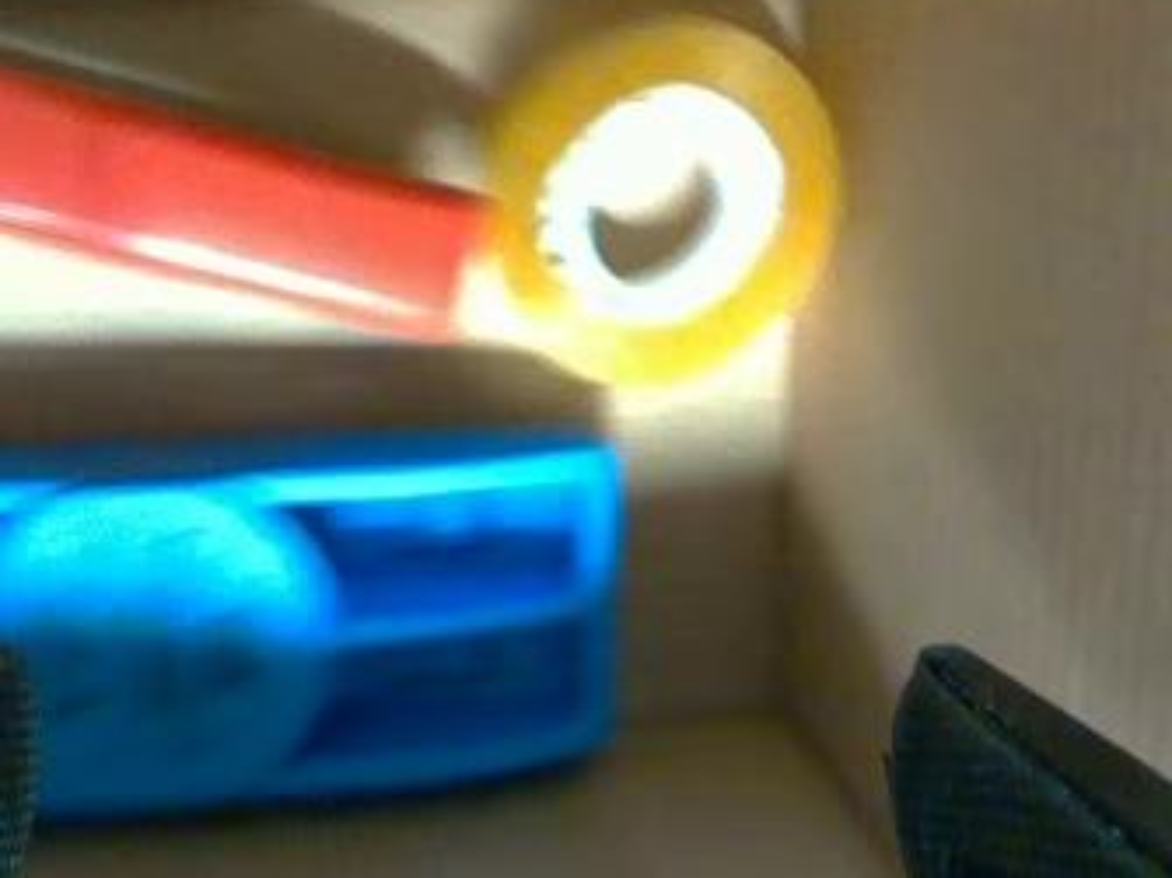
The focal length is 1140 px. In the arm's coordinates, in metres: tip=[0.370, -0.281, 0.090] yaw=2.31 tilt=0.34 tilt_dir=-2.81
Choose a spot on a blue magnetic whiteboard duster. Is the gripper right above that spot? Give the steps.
Blue magnetic whiteboard duster: at (302, 613)
Where the gripper would land: (376, 451)
Gap right in the image ≈ -0.011 m
Gap up in the image ≈ -0.022 m
Image right, in the arm's axes = (cos(yaw), sin(yaw)) = (cos(2.31), sin(2.31)) = (-0.674, 0.739)
Image up, in the arm's axes = (-sin(yaw), cos(yaw)) = (-0.739, -0.674)
Move = gap right × image right + gap up × image up = -0.011 × (-0.674, 0.739) + (-0.022) × (-0.739, -0.674) = (0.024, 0.007) m
New position = tip + move = (0.370, -0.281) + (0.024, 0.007) = (0.394, -0.274) m
Length of the move = √(0.024² + 0.007²) = 0.025 m
Lined up (within 0.02 m)? 0.025 ≥ 0.02, so no
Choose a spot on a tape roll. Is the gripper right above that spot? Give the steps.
Tape roll: at (669, 96)
Where the gripper would land: (376, 451)
Gap right in the image ≈ 0.044 m
Gap up in the image ≈ 0.054 m
Image right, in the arm's axes = (cos(yaw), sin(yaw)) = (cos(2.31), sin(2.31)) = (-0.674, 0.739)
Image up, in the arm's axes = (-sin(yaw), cos(yaw)) = (-0.739, -0.674)
Move = gap right × image right + gap up × image up = 0.044 × (-0.674, 0.739) + 0.054 × (-0.739, -0.674) = (-0.070, -0.004) m
New position = tip + move = (0.370, -0.281) + (-0.070, -0.004) = (0.300, -0.285) m
Length of the move = √((-0.070)² + (-0.004)²) = 0.070 m
Lined up (within 0.02 m)? 0.070 ≥ 0.02, so no
